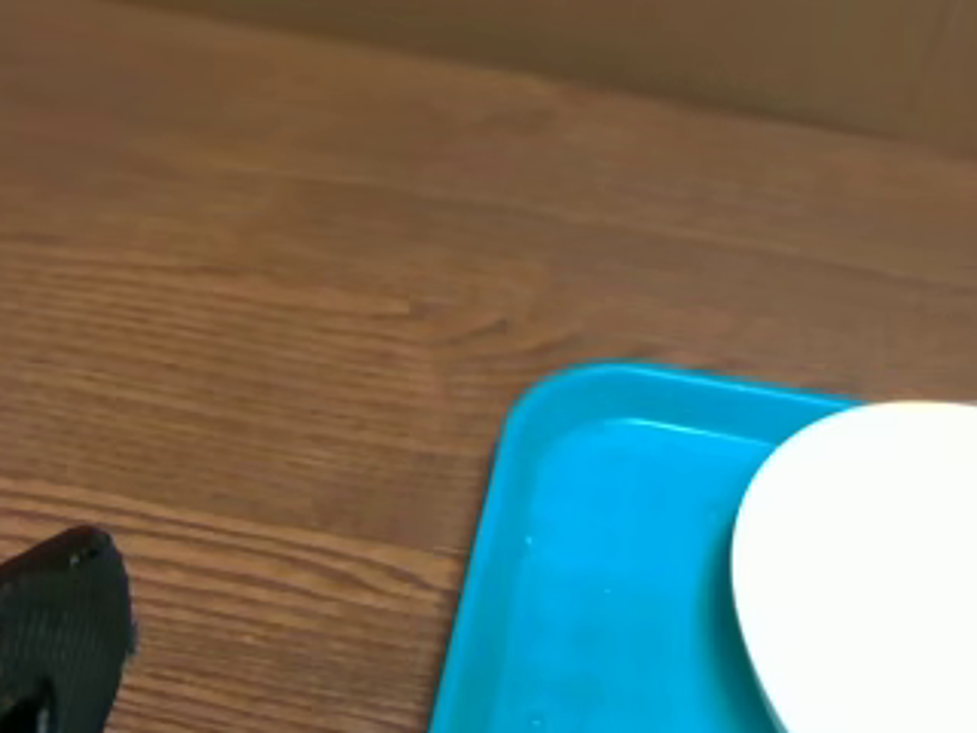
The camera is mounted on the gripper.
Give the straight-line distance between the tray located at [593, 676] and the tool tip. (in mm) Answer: About 195 mm.
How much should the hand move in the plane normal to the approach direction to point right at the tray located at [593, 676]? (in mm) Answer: It's 5 mm left and 155 mm down in the gripper's frame.
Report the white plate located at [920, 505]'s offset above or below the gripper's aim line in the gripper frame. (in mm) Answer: Go 162 mm down.
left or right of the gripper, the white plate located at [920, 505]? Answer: I'm going with right.
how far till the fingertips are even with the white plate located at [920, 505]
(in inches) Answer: 7.6 in ahead.
